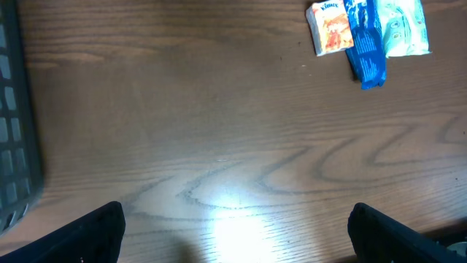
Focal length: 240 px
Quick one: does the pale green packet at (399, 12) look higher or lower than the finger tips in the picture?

higher

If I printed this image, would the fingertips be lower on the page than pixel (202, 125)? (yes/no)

yes

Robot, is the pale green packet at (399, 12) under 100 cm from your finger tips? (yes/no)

yes

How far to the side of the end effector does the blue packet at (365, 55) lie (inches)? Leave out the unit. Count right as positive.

+8.0

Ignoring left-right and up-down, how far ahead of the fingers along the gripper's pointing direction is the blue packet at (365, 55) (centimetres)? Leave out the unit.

31.0

